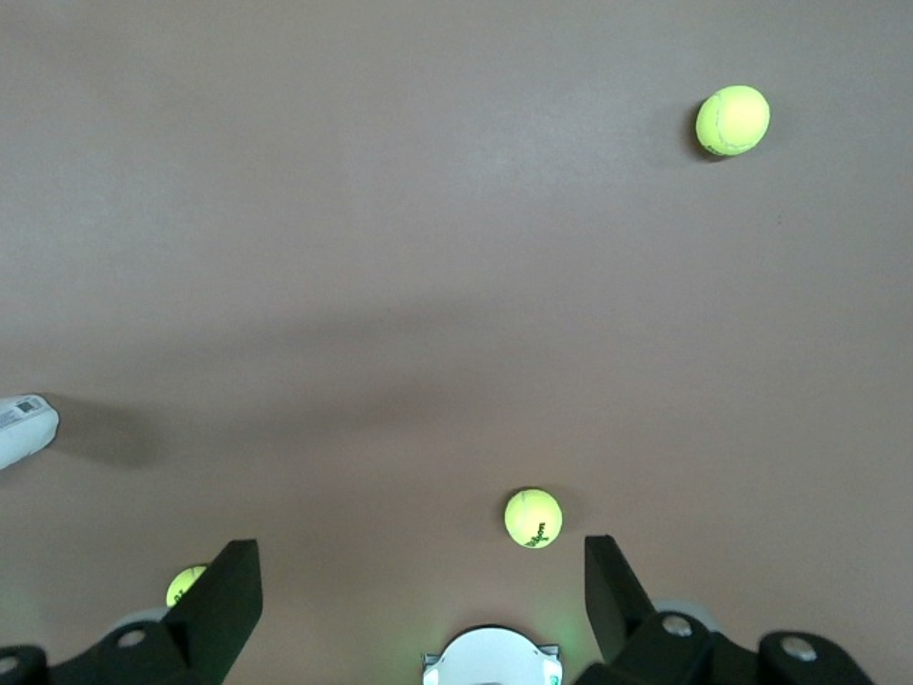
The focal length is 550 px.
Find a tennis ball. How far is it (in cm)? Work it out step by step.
Pixel: (733, 117)
Opposite edges: (733, 86), (733, 154)
Span in pixels = 154 - 86 = 68 px
True span ≈ 6.4 cm
Depth = focal length · true span / span in pixels = 550 · 6.4 / 68 = 51.8 cm
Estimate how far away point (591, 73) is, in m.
0.573
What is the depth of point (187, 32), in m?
0.575
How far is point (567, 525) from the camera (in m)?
0.697
